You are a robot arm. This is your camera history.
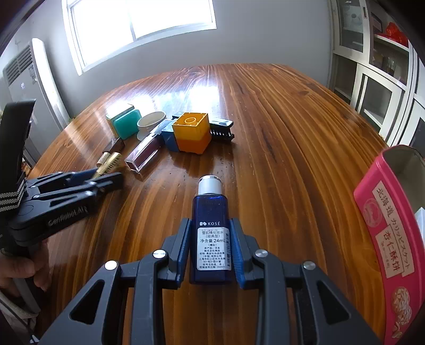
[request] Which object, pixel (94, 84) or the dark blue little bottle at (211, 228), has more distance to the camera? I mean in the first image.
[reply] It's pixel (94, 84).
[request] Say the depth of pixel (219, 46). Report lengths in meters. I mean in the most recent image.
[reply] The depth is 0.907 m.
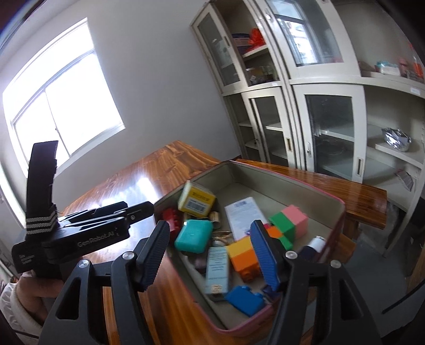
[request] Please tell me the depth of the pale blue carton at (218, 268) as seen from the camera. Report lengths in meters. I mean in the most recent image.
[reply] 0.167 m.
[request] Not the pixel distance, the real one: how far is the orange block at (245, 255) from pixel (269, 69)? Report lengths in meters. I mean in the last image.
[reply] It's about 1.303 m.
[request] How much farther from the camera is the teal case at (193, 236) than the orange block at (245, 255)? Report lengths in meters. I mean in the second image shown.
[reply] Around 0.042 m, I think.
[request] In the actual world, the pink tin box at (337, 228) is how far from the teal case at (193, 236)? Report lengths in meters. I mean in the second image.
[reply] roughly 0.173 m
